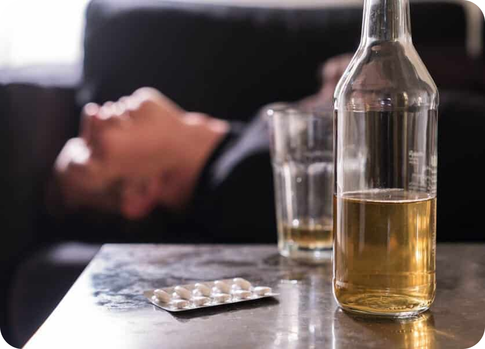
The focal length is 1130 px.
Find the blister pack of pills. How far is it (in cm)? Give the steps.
Pixel: (206, 294)
Opposite edges: (148, 299), (276, 293)
Span in the image = √((276 − 148)² + (299 − 293)²) = 128 px
True span ≈ 9.5 cm
Depth = focal length × true span / span in the image = 1130 × 9.5 / 128 = 83.9 cm
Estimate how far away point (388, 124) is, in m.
0.817
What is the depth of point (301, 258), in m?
1.011
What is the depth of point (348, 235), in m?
0.813
